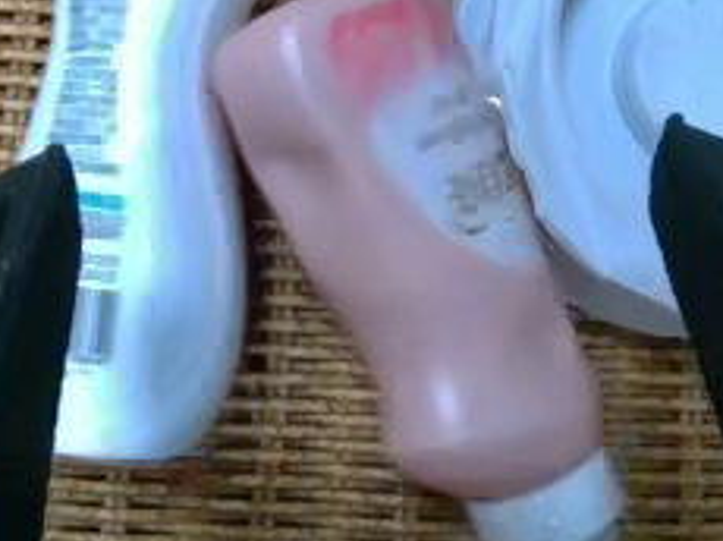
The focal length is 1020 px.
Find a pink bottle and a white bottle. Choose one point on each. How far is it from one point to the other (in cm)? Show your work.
Pink bottle: pixel (435, 272), depth ≈ 17.3 cm
White bottle: pixel (146, 114), depth ≈ 17.5 cm
Offset in the image plane ≈ 5.6 cm
Depth offset = 17.5 − 17.3 = 0.2 cm
Total distance = √(offset in the image plane² + depth offset²) = √(5.6² + 0.2²) = 5.6 cm
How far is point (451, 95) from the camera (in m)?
0.177
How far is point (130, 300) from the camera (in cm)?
17.1
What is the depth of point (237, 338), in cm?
17.7
